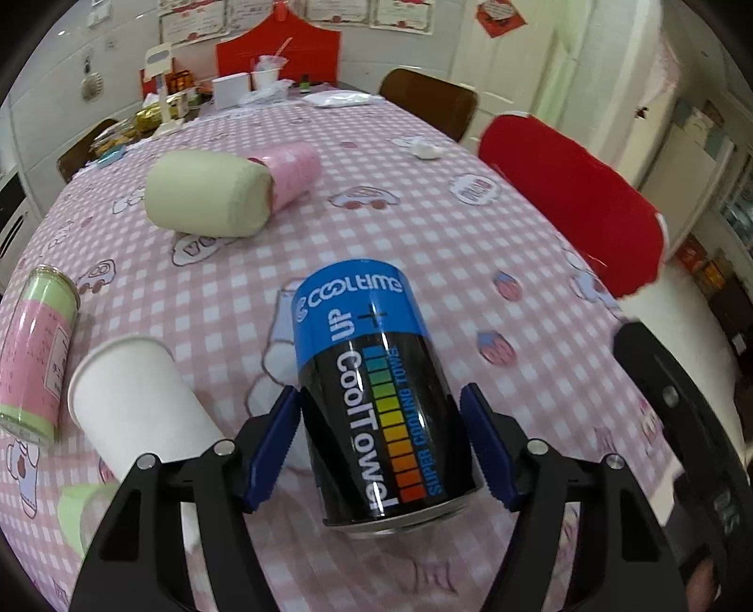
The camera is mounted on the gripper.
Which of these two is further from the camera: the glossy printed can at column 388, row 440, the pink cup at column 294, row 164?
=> the pink cup
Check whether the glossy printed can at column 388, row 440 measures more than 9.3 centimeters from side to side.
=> no
